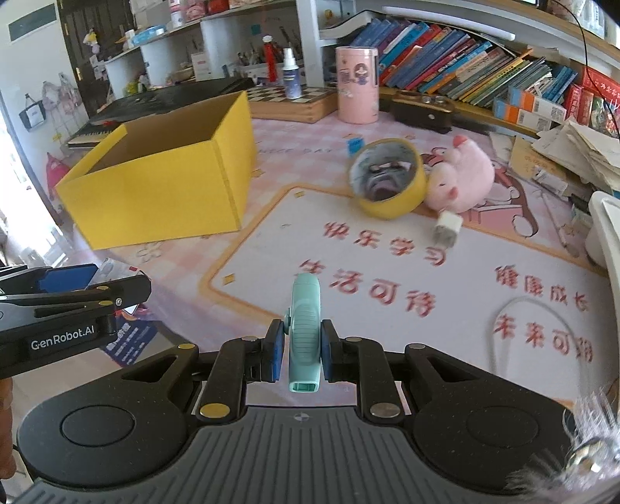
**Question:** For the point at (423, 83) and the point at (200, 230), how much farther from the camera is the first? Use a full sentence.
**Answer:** How much farther the point at (423, 83) is than the point at (200, 230) from the camera: 23.7 cm.

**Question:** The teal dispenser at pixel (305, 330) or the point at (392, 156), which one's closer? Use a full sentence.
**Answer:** The nearer to the camera, of the point at (392, 156) and the teal dispenser at pixel (305, 330), is the teal dispenser at pixel (305, 330).

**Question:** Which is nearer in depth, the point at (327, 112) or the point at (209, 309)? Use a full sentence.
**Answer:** The nearer to the camera, of the point at (327, 112) and the point at (209, 309), is the point at (209, 309).

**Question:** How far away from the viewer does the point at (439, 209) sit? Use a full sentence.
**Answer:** The estimated depth of the point at (439, 209) from the camera is 30.3 cm.

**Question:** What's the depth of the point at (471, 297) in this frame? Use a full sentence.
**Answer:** The camera sees the point at (471, 297) at a depth of 23.9 cm.

